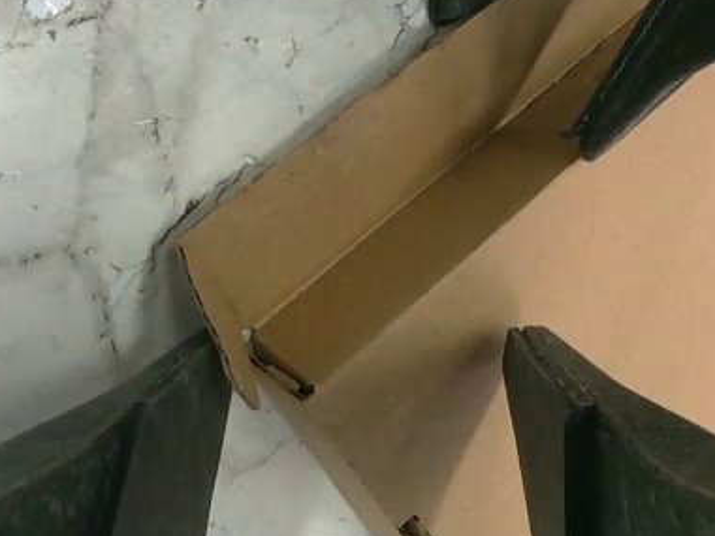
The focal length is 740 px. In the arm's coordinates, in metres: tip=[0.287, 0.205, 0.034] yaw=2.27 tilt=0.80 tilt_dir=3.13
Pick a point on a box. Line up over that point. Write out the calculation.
Box: at (706, 258)
Going straight down, the gripper lands at: (368, 338)
Gap right in the image ≈ 0.090 m
Gap up in the image ≈ 0.004 m
Image right, in the arm's axes = (cos(yaw), sin(yaw)) = (cos(2.27), sin(2.27)) = (-0.644, 0.765)
Image up, in the arm's axes = (-sin(yaw), cos(yaw)) = (-0.765, -0.644)
Move = gap right * image right + gap up * image up = 0.090 * (-0.644, 0.765) + 0.004 * (-0.765, -0.644) = (-0.061, 0.066) m
Target = tip + move = (0.287, 0.205) + (-0.061, 0.066) = (0.226, 0.271) m
Distance to move = sqrt((-0.061)^2 + 0.066^2) = 0.090 m
Lined up before the move (within 0.02 m)? 0.090 >= 0.02, so no
